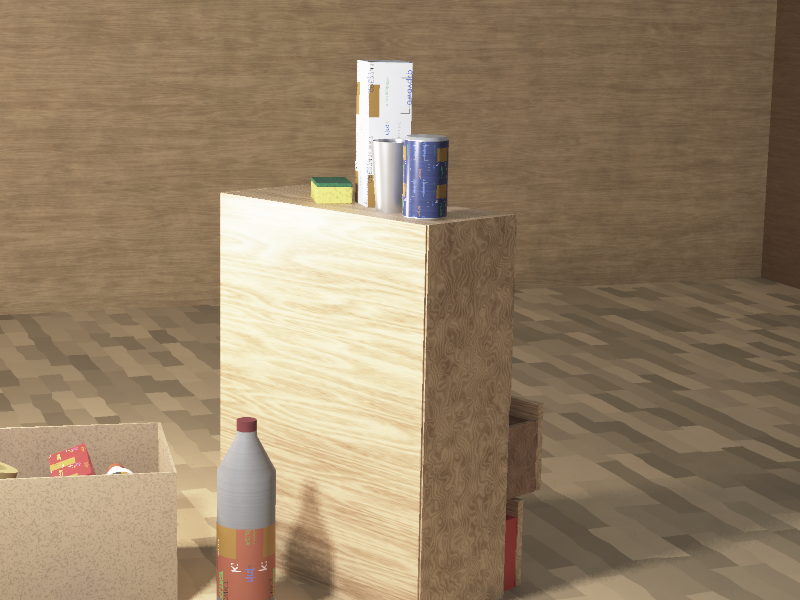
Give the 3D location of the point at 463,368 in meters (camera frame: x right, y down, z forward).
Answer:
(0.095, 0.102, 2.576)

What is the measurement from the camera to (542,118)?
536.0 centimetres

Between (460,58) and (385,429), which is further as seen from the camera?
(460,58)

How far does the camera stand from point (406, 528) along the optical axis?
101.57 inches

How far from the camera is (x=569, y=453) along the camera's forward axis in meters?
3.559

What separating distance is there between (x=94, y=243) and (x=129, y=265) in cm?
12.1

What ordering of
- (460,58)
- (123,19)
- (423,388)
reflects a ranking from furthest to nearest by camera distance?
(460,58), (123,19), (423,388)

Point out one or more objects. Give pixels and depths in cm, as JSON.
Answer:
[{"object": "cup", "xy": [388, 174], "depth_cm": 258.2}, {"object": "sponge", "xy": [331, 190], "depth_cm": 268.2}]

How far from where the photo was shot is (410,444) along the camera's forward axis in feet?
8.375

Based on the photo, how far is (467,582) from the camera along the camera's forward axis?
265.4 centimetres

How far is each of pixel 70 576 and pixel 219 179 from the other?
2554mm

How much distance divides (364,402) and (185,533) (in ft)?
1.843

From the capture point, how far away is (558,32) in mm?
5327

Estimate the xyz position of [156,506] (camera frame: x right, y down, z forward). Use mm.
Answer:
(-367, 312, 2598)

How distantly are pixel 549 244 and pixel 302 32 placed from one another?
1.055 meters

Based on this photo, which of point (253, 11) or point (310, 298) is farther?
point (253, 11)

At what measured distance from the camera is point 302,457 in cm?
273.2

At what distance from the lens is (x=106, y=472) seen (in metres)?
2.874
